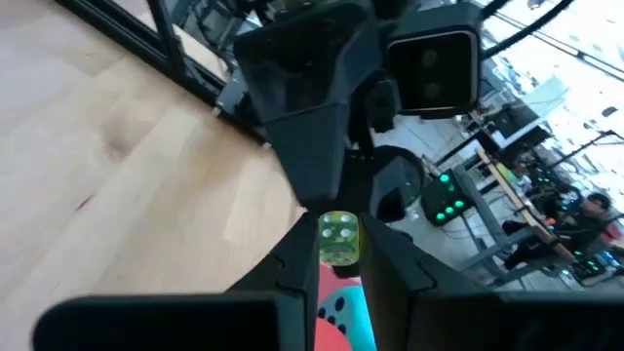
Measure how far the small translucent green die at (339,239) and pixel (511,168) are from each other. Use centimetres.
~402 cm
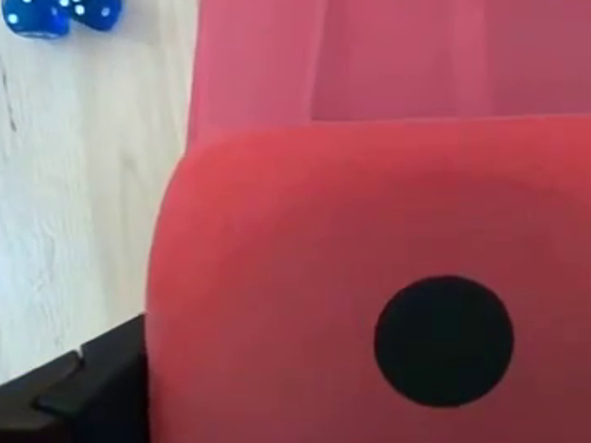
Measure how far pixel (15,242) and the red die at (440,315) are from each other. Use centimetres.
~19 cm
